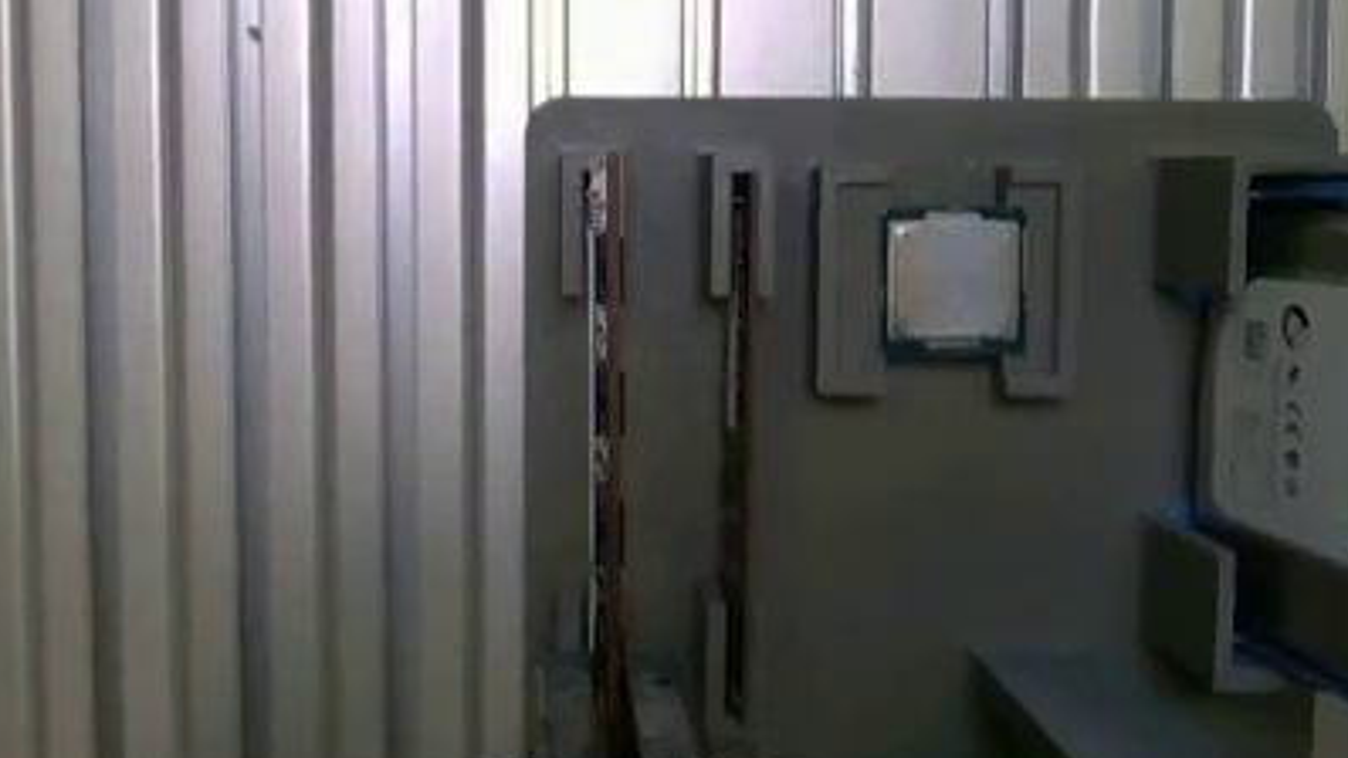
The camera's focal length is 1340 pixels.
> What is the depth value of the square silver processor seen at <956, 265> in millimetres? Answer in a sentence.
Judging by eye, the square silver processor seen at <956, 265> is 327 mm from the camera.
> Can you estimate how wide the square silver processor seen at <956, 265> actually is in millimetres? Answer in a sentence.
The square silver processor seen at <956, 265> is roughly 33 mm across.
